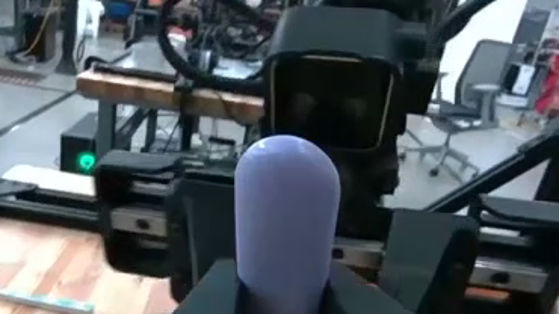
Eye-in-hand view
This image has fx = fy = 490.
<question>I want to know how far the lavender spoon at pixel (283, 218) is from the camera.
(1) 0.09 m
(2) 0.13 m
(3) 0.21 m
(4) 0.32 m</question>
<answer>(1)</answer>
<question>I want to know how far point (319, 233) is from the camera.
(1) 0.18 m
(2) 0.09 m</question>
<answer>(2)</answer>
<question>I want to know how far point (15, 104) is from the camera.
(1) 6.39 m
(2) 2.45 m
(3) 10.32 m
(4) 3.96 m</question>
<answer>(4)</answer>
<question>I want to know how far point (15, 79) is from the camera.
(1) 4.73 m
(2) 8.49 m
(3) 27.30 m
(4) 15.22 m</question>
<answer>(1)</answer>
